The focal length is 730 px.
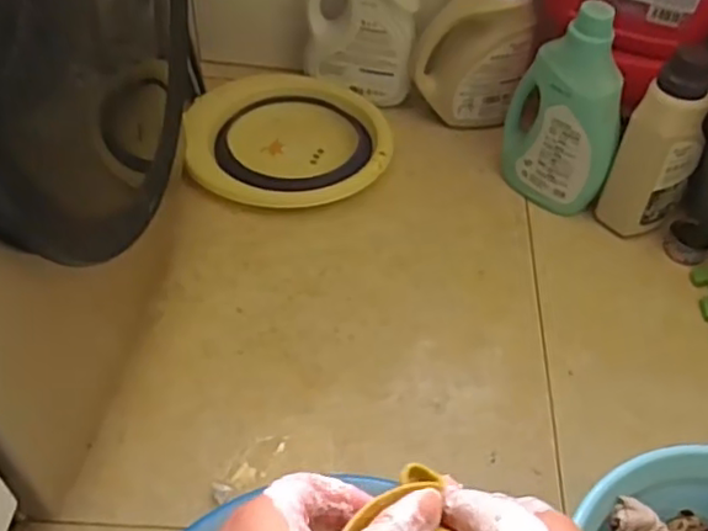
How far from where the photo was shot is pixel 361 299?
0.970 metres

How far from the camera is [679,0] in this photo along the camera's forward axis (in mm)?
979

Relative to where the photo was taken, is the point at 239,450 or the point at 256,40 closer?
the point at 239,450

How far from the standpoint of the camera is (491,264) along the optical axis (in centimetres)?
103.0

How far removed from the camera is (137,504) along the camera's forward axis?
29.69 inches

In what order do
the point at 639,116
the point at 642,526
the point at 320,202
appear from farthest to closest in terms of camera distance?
the point at 320,202, the point at 639,116, the point at 642,526

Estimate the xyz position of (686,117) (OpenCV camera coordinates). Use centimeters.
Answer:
(44.0, -19.6, 94.5)

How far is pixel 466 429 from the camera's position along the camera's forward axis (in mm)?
844

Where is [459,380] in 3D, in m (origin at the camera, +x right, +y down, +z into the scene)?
(0.132, 0.143, 0.892)

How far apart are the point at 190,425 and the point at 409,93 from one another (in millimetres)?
696

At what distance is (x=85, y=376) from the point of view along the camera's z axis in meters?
0.809

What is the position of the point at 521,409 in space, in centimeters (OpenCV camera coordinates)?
(20.3, 17.5, 86.3)

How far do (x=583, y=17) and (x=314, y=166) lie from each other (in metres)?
0.445

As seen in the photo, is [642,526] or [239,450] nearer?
[642,526]

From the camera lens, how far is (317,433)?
0.822m

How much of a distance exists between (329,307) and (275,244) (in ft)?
0.465

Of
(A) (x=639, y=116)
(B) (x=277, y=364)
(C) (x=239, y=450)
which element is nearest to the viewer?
(C) (x=239, y=450)

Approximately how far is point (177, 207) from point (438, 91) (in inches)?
17.91

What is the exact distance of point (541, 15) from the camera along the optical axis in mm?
1123

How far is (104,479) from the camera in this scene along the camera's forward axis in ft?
2.533

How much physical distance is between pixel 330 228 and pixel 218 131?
245 mm

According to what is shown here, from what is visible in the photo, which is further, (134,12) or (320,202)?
(320,202)

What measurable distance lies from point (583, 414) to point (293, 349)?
1.206ft
